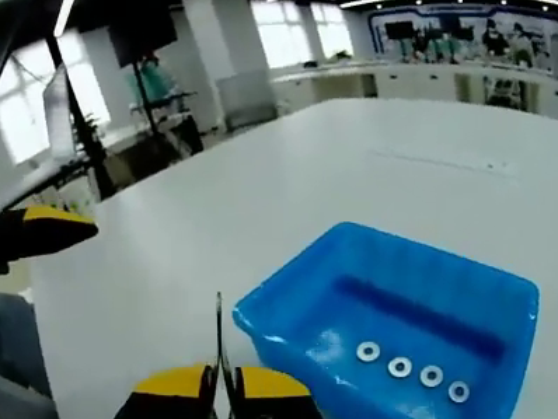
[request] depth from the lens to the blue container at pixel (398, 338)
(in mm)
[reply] 183
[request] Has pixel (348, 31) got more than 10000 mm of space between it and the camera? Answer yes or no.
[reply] no
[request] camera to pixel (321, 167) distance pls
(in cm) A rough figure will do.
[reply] 50
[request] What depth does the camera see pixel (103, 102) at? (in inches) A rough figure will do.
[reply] 137
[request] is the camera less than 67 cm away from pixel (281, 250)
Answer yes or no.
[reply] yes
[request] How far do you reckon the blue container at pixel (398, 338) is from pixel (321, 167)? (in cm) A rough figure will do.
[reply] 35
